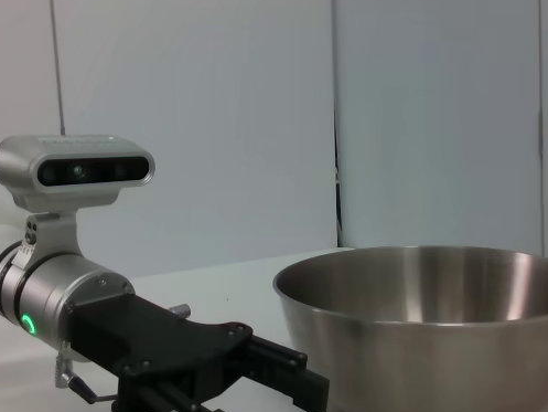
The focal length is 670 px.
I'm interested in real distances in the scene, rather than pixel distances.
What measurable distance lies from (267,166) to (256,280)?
195mm

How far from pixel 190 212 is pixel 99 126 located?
174mm

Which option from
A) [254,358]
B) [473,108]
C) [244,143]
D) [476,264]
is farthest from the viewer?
[244,143]

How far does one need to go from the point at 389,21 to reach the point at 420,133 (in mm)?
162

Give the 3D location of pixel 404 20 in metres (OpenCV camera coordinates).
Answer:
(0.172, -0.245, 0.877)

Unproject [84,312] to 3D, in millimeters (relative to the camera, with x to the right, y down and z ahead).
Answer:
(-109, 61, 390)

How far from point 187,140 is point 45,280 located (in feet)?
1.801

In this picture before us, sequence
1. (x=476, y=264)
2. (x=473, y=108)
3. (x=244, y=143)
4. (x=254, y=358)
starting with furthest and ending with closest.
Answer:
(x=244, y=143), (x=473, y=108), (x=476, y=264), (x=254, y=358)

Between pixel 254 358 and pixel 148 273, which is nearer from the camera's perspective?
pixel 254 358

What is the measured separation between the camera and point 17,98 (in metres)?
0.838

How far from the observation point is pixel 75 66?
862 millimetres

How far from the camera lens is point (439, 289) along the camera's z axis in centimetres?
54.6

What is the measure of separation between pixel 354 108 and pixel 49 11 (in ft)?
1.458

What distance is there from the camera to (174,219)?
94.7 cm

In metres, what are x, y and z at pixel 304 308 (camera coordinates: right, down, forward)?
(0.020, 0.067, 0.440)

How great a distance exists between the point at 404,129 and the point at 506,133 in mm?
183

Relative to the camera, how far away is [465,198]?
81.1cm

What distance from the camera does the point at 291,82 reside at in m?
1.001

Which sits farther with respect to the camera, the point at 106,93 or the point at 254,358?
the point at 106,93

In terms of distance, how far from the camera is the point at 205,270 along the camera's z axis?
0.963 m

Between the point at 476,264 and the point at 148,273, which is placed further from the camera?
the point at 148,273

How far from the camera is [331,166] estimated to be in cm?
105.1

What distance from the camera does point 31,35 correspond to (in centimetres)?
83.4
